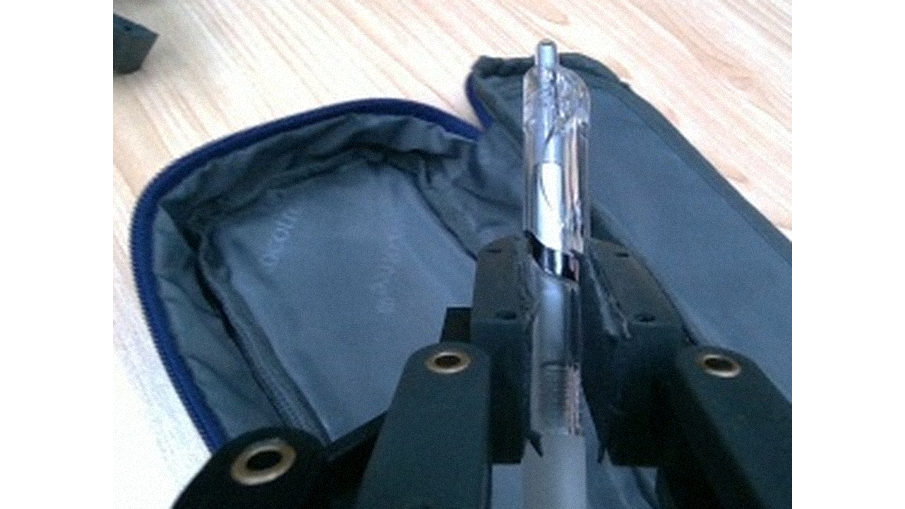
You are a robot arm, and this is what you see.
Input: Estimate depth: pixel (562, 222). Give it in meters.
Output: 0.099
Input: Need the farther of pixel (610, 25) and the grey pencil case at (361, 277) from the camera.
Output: pixel (610, 25)
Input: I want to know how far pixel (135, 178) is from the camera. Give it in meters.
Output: 0.226
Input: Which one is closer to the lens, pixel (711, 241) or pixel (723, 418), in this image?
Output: pixel (723, 418)
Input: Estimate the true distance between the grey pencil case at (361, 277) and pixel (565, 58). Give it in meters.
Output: 0.153
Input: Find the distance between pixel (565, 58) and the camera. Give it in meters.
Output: 0.259
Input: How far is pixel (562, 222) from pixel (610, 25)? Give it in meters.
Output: 0.247
